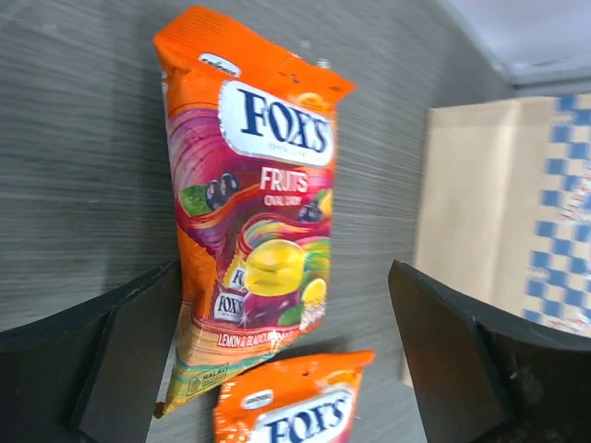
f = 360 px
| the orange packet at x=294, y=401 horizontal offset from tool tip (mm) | right 5 |
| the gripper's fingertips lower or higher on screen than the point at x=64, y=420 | higher |
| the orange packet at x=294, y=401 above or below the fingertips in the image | below |
